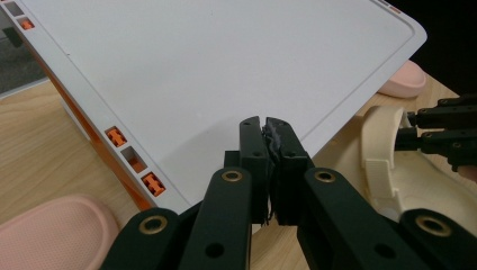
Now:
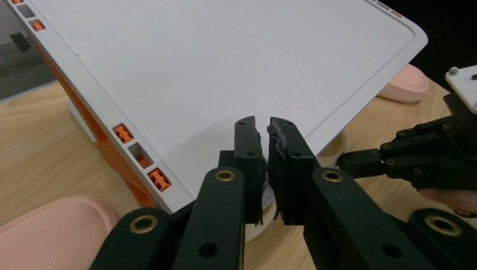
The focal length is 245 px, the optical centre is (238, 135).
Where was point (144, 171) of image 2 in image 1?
[137, 176]
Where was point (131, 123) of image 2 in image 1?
[124, 125]
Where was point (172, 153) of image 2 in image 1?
[167, 156]
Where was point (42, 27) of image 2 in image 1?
[31, 26]
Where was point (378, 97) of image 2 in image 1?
[377, 93]
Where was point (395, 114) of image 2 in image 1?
[393, 110]
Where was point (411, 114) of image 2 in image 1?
[408, 109]
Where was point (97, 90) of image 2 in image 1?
[88, 91]
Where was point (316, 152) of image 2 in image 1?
[315, 152]
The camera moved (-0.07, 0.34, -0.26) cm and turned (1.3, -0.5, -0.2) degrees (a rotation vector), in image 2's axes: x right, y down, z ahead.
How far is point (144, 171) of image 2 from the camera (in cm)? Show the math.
In image 1: (137, 176)
Lens distortion: small
With the camera's turn undone = (137, 176) rotated by (-1.3, 0.5, 0.2) degrees = (139, 181)
Shift in y = 181 - 171 = 10 px
Pixels from centre = 181 - 135 = 46 px
Depth = (focal length · move down - pixels from centre · move ahead) / shift = (245 · 0.34 - 46 · (-0.26)) / 10 = (83.3 - (-11.96)) / 10 = 95.26 / 10 = 9.5 cm
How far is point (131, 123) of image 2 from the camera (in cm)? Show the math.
In image 1: (124, 125)
Lens distortion: small
With the camera's turn undone = (124, 125) rotated by (-1.3, 0.5, 0.2) degrees = (127, 130)
Shift in y = 130 - 123 = 7 px, too small to triangulate
Estimated depth ≈ 10.7 cm
